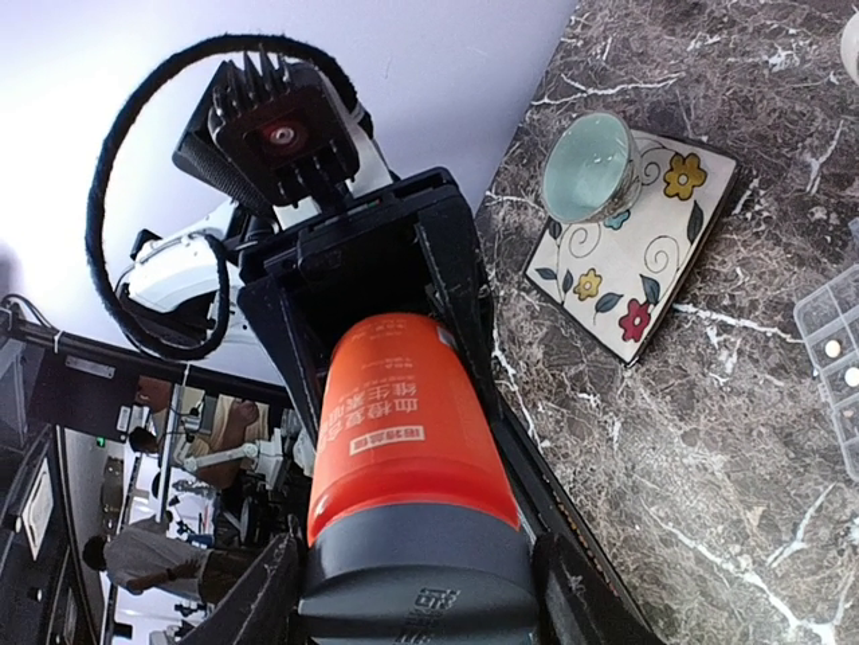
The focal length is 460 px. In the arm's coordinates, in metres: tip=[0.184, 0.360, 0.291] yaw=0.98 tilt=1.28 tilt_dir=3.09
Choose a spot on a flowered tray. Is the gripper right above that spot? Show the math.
Flowered tray: pixel (615, 272)
Going straight down, the gripper lands at: (418, 557)
Offset right in the image ≈ -0.103 m, after correcting for the viewing angle (in raw pixels, the point is right of the landing spot)
Offset up in the image ≈ 0.247 m
Image right, in the arm's axes = (cos(yaw), sin(yaw)) = (cos(0.98), sin(0.98)) = (0.557, 0.830)
Image up, in the arm's axes = (-sin(yaw), cos(yaw)) = (-0.830, 0.557)
Move = offset right × image right + offset up × image up = -0.103 × (0.557, 0.830) + 0.247 × (-0.830, 0.557) = (-0.262, 0.052) m
New position = tip + move = (0.184, 0.360) + (-0.262, 0.052) = (-0.078, 0.412) m
Length of the move = √((-0.262)² + 0.052²) = 0.267 m
Lined up (within 0.02 m)? 0.267 ≥ 0.02, so no
